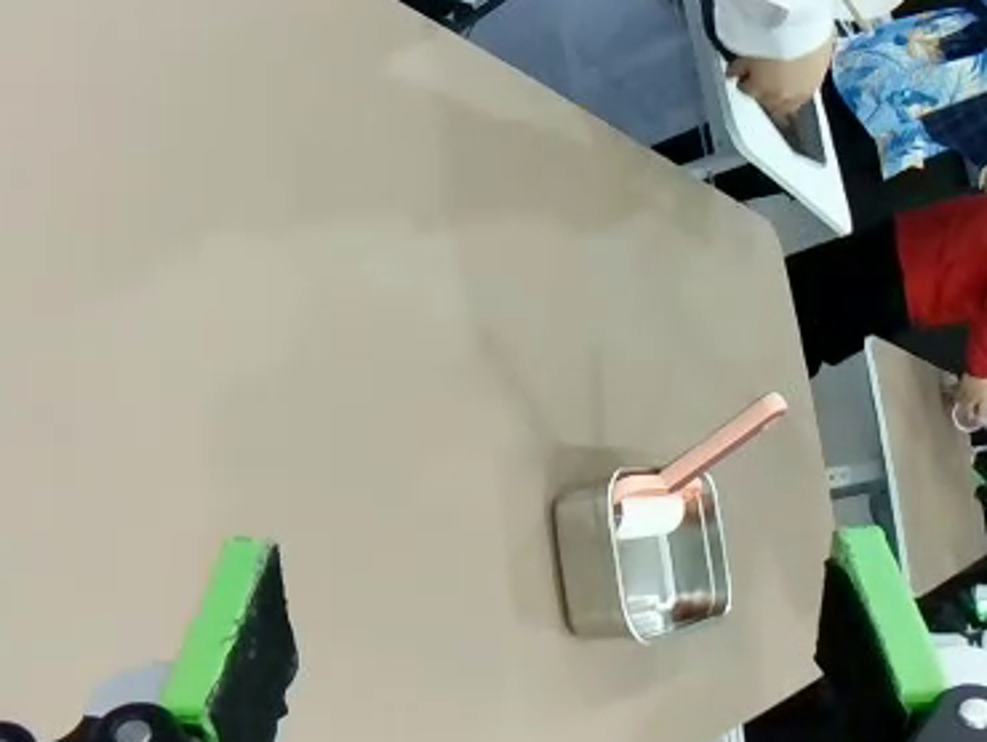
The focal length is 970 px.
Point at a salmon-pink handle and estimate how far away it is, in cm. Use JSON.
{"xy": [737, 433], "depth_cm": 68.2}
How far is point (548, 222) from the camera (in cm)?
78.9
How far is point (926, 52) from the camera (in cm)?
205.9
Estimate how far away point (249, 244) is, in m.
0.509
